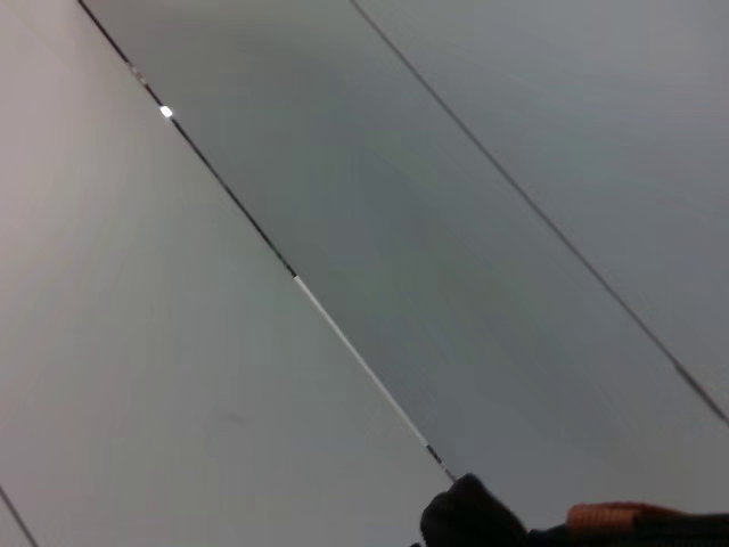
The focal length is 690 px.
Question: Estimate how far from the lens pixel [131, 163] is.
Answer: 88.3 cm.

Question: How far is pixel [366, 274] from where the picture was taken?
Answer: 74.5 cm.

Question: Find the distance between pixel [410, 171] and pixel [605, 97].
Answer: 20.7 cm.

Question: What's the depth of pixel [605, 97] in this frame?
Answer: 42.8 cm.

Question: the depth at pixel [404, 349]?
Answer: 76.6 cm.

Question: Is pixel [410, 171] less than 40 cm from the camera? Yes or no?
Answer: No.

